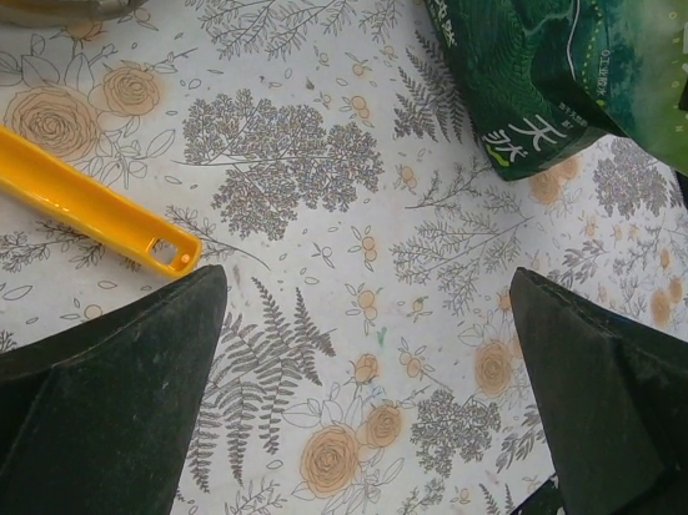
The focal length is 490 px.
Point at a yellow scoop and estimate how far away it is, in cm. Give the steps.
Pixel: (18, 166)
Edges: (70, 224), (95, 181)
Size in the image = √((95 − 70)² + (224 − 181)²) = 50 px
Physical size ≈ 2.2 cm
Depth = focal length × physical size ÷ size in the image = 490 × 2.2 ÷ 50 = 21.6 cm
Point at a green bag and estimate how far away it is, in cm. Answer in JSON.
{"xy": [571, 19], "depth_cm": 29.2}
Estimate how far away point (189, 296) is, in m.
0.120
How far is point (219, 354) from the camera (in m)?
0.266
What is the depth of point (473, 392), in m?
0.364
